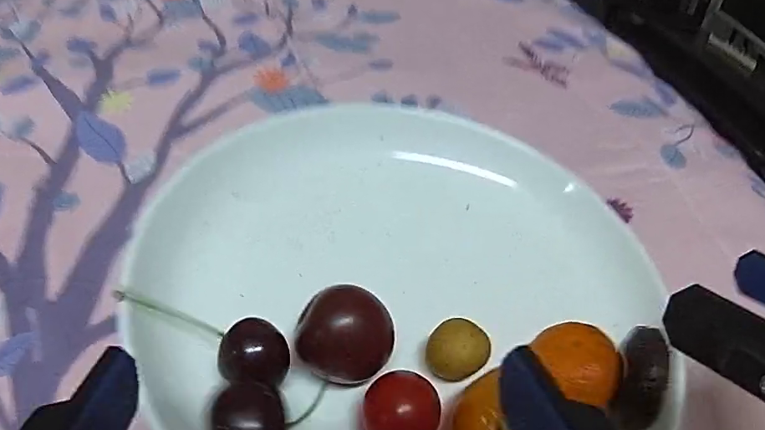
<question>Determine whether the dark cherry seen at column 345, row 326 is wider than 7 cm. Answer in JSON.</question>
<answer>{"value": false}</answer>
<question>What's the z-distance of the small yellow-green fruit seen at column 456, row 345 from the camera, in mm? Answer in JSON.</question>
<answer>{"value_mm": 195}</answer>
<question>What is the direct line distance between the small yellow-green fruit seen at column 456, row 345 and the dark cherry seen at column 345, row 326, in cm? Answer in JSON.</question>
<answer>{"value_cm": 4.9}</answer>
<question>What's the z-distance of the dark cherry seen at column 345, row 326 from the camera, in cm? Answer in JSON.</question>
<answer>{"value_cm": 18.1}</answer>
